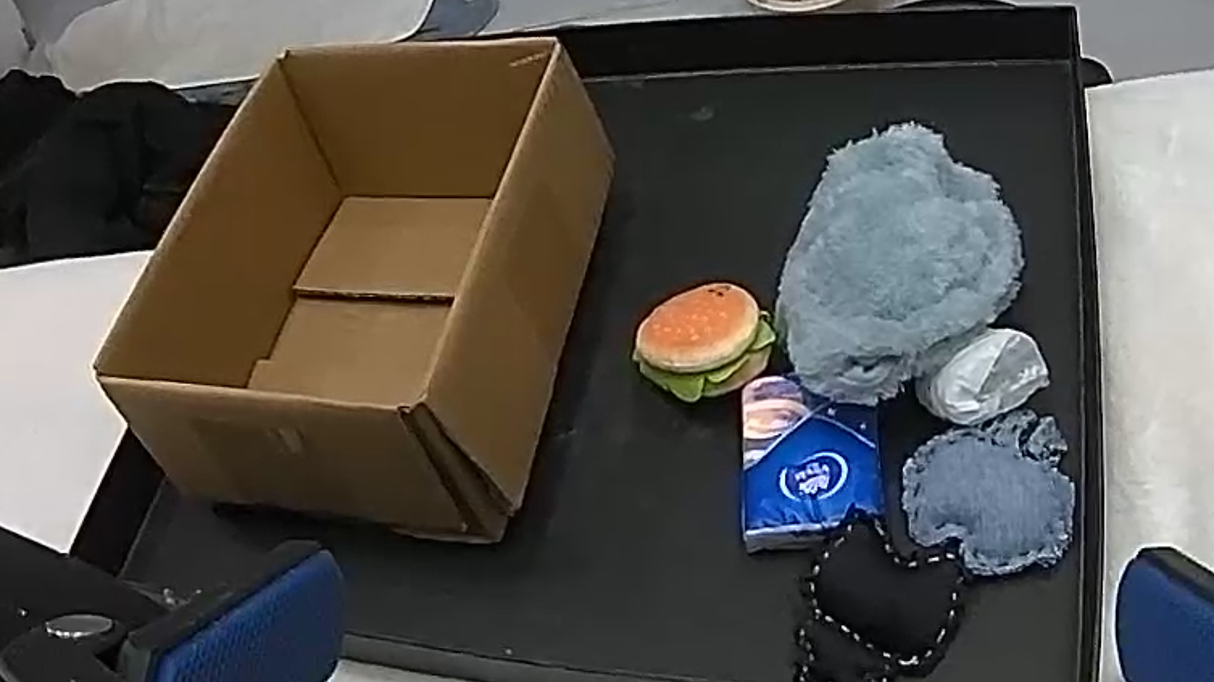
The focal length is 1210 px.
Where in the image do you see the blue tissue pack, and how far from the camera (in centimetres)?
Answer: <808, 468>, 42.4 cm
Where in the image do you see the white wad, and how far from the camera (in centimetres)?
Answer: <985, 374>, 41.7 cm
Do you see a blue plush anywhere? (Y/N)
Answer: Y
